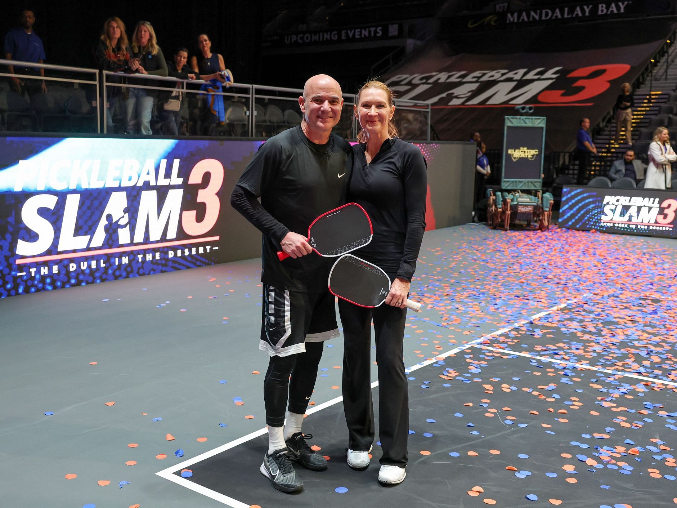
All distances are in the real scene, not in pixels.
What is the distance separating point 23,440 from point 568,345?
13.7ft

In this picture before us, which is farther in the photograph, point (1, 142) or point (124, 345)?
point (1, 142)

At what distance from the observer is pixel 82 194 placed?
735 centimetres

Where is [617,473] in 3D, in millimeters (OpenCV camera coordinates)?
(1403, 1104, 3407)

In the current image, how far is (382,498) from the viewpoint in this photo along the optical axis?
311 centimetres

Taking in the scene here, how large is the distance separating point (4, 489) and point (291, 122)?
747 cm

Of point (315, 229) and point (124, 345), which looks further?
point (124, 345)

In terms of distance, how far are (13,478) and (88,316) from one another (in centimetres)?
319

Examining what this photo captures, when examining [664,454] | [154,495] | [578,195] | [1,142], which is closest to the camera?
[154,495]

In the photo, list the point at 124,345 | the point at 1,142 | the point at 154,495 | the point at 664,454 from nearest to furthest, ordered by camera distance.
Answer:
1. the point at 154,495
2. the point at 664,454
3. the point at 124,345
4. the point at 1,142

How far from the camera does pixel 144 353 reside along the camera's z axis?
5.24 m

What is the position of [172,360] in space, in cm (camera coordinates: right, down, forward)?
(-125, 80, 509)

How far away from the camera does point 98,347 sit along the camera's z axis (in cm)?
535

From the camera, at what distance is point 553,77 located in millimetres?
20930

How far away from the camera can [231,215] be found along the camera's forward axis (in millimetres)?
9158

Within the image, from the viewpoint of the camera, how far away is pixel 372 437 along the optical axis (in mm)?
3512

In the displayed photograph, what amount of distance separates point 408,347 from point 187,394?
1976mm

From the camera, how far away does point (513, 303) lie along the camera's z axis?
7205mm

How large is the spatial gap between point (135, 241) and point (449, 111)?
14.8 metres

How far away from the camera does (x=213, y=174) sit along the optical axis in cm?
881

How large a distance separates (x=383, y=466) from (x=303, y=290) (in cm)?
93

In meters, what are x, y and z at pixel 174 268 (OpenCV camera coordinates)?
(-2.06, 0.19, 8.48)

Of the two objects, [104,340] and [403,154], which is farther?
[104,340]
